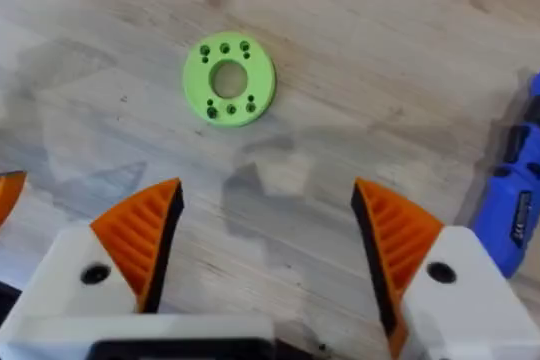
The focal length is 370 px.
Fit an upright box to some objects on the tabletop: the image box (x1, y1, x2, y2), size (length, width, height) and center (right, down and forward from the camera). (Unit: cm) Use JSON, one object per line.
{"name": "green plastic ring", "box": [183, 32, 276, 127], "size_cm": [8.7, 8.6, 2.1], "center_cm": [-3.9, -9.7, 35.9]}

